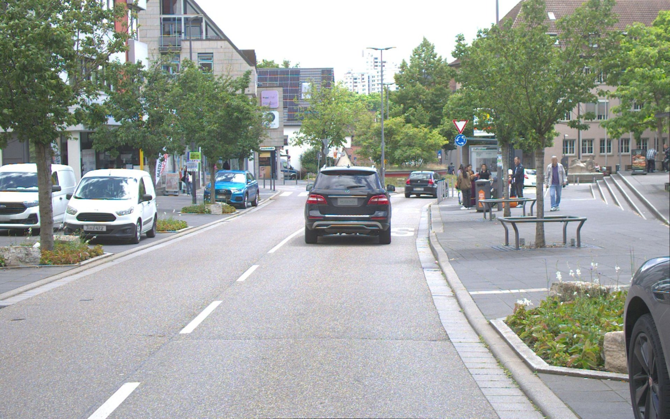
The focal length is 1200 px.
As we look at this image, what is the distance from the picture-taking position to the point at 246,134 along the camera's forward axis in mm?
46424

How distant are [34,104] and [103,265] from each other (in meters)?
3.11

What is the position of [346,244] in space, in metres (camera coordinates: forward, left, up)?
(25.92, -0.30, -0.85)

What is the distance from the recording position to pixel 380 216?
83.5 ft

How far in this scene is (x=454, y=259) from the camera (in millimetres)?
20922

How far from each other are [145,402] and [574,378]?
127 inches

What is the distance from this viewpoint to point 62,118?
2254 cm

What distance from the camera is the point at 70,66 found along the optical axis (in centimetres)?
2333

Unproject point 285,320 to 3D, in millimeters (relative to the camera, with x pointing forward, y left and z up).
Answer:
(13225, 516, -1260)

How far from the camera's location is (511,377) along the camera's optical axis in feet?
31.3

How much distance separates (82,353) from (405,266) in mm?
10317

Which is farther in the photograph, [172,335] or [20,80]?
[20,80]

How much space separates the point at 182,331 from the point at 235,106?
33.9 m

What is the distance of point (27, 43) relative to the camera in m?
20.7

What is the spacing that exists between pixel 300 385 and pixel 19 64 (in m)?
13.8

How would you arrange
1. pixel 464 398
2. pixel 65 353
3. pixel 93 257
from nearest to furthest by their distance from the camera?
pixel 464 398, pixel 65 353, pixel 93 257

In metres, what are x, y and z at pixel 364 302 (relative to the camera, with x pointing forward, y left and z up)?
(14.87, -0.39, -1.20)

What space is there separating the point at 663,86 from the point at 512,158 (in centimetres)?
1918

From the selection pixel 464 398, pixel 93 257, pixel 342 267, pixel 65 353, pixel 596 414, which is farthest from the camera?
pixel 93 257

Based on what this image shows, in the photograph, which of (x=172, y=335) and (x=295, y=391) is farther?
(x=172, y=335)

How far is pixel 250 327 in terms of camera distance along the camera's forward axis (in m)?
12.6

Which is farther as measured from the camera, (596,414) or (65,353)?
(65,353)

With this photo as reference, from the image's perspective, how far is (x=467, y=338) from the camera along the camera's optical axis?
1173 centimetres
